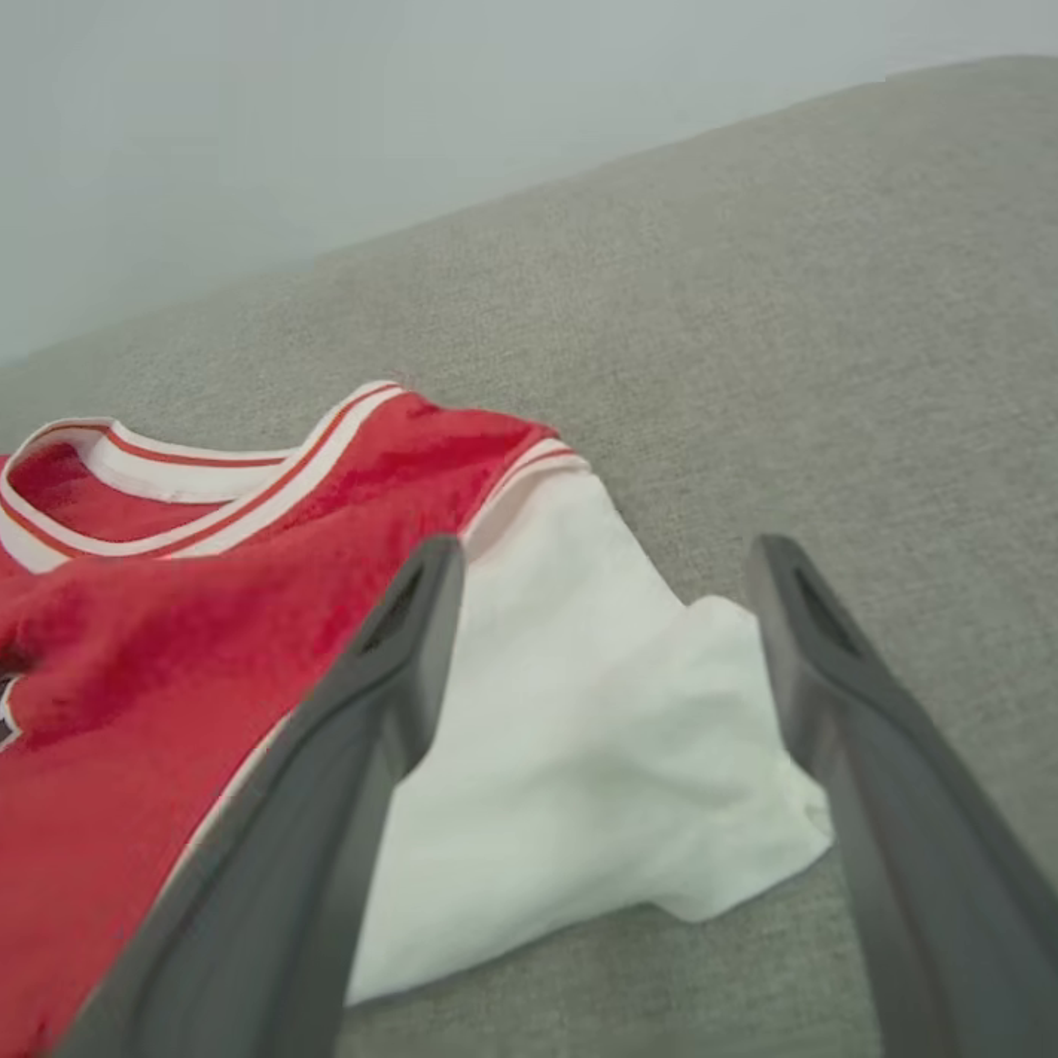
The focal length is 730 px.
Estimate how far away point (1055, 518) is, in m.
0.175
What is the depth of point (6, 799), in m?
0.179
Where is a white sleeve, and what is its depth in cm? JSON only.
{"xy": [609, 792], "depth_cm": 14.7}
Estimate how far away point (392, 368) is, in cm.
27.6
